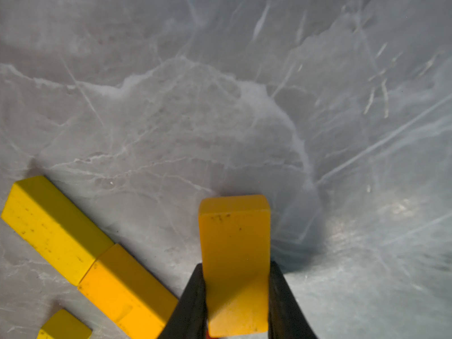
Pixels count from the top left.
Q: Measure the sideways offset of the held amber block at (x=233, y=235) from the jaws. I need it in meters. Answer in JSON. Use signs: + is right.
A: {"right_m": -0.003}
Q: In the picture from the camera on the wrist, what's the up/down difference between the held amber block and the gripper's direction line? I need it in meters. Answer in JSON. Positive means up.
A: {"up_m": 0.030}
